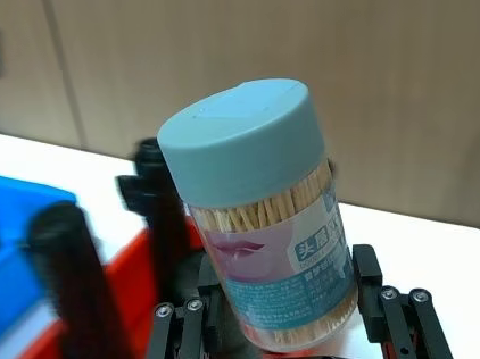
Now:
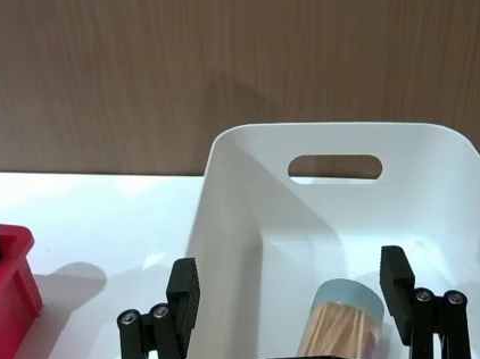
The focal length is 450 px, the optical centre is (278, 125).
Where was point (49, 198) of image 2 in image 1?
hidden
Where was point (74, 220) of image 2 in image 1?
hidden
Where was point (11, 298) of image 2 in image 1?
hidden
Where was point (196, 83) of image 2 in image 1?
[465, 136]
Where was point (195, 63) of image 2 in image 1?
[469, 118]
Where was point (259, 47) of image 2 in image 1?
out of view
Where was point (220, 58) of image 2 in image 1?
out of view
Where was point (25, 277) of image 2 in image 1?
hidden
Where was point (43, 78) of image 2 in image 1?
[322, 114]
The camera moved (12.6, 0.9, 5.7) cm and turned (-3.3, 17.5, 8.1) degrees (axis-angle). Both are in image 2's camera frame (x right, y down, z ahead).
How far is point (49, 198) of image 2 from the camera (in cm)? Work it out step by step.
Match in image 1: hidden, so can't triangulate
Depth ≈ 47.6 cm
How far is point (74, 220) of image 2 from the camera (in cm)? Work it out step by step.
Match in image 1: hidden, so can't triangulate
Depth ≈ 44.4 cm
